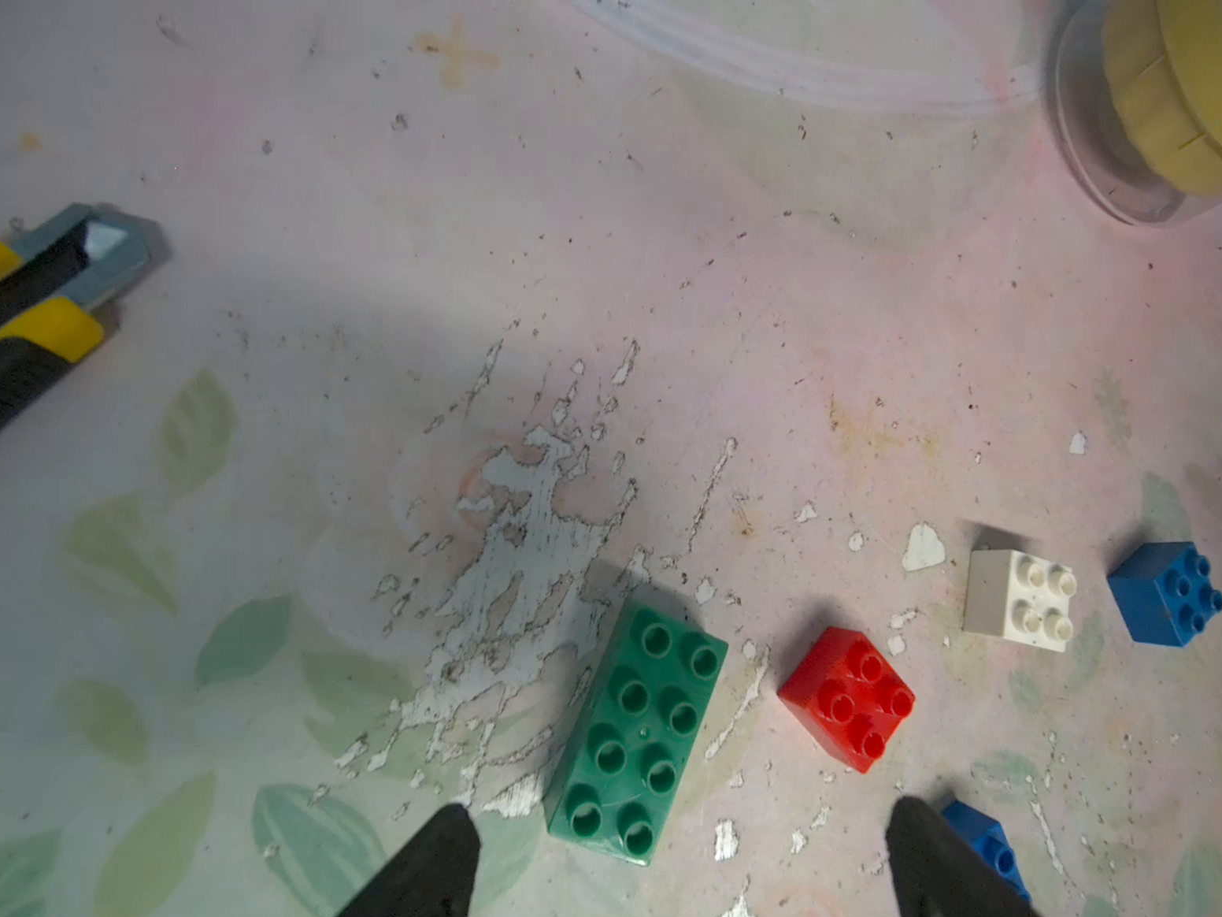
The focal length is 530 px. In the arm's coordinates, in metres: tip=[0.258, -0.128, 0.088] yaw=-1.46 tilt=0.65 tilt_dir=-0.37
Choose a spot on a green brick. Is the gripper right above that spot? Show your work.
Green brick: at (611, 792)
Going straight down, the gripper lands at: (614, 720)
Error right in the image ≈ 0.000 m
Error up in the image ≈ -0.018 m
Image right, in the arm's axes = (cos(yaw), sin(yaw)) = (cos(-1.46), sin(-1.46)) = (0.111, -0.994)
Image up, in the arm's axes = (-sin(yaw), cos(yaw)) = (0.994, 0.111)
Move = error right × image right + error up × image up = 0.000 × (0.111, -0.994) + (-0.018) × (0.994, 0.111) = (-0.018, -0.002) m
New position = tip + move = (0.258, -0.128) + (-0.018, -0.002) = (0.240, -0.130) m
Length of the move = √((-0.018)² + (-0.002)²) = 0.018 m
Lined up (within 0.02 m)? 0.018 < 0.02, so yes
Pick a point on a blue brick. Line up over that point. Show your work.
Blue brick: at (1167, 595)
Going straight down, the gripper lands at: (614, 720)
Error right in the image ≈ 0.233 m
Error up in the image ≈ 0.027 m
Image right, in the arm's axes = (cos(yaw), sin(yaw)) = (cos(-1.46), sin(-1.46)) = (0.111, -0.994)
Image up, in the arm's axes = (-sin(yaw), cos(yaw)) = (0.994, 0.111)
Move = error right × image right + error up × image up = 0.233 × (0.111, -0.994) + 0.027 × (0.994, 0.111) = (0.053, -0.229) m
New position = tip + move = (0.258, -0.128) + (0.053, -0.229) = (0.311, -0.357) m
Length of the move = √(0.053² + (-0.229)²) = 0.235 m
Lined up to begin with (within 0.02 m)? 0.235 ≥ 0.02, so no
